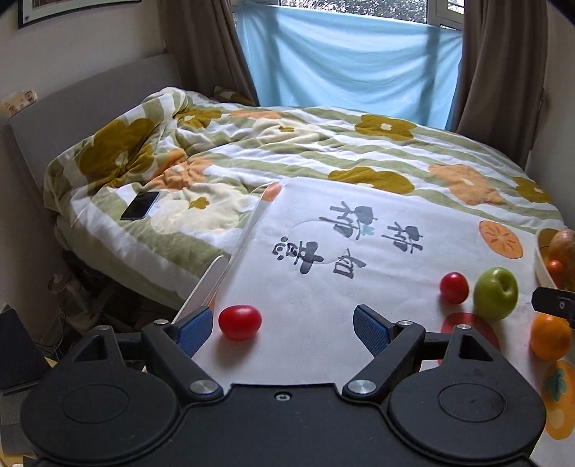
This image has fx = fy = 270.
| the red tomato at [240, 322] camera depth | 0.203 metres |
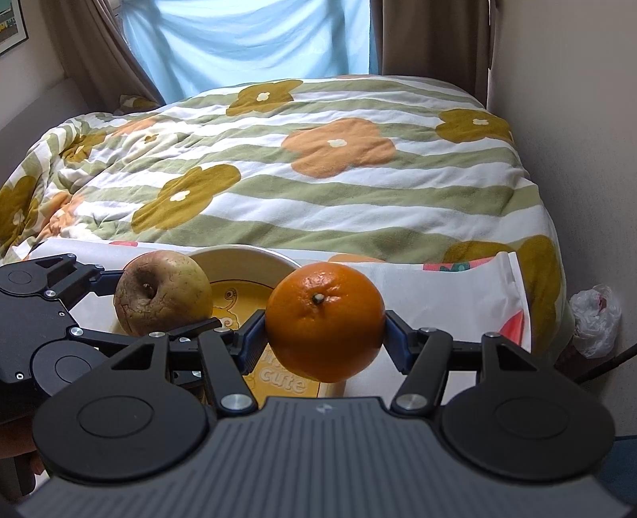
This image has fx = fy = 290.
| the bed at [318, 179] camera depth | 0.628 metres |
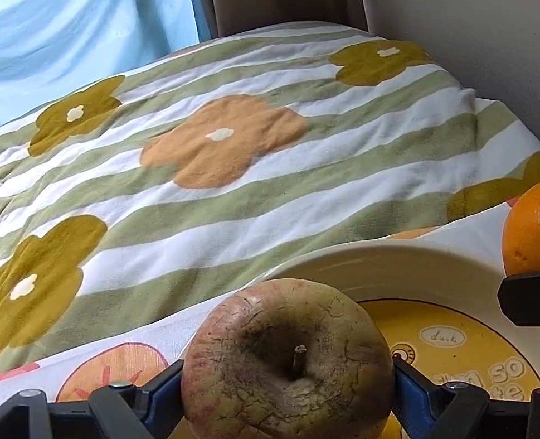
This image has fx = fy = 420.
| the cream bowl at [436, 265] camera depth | 0.192 metres |
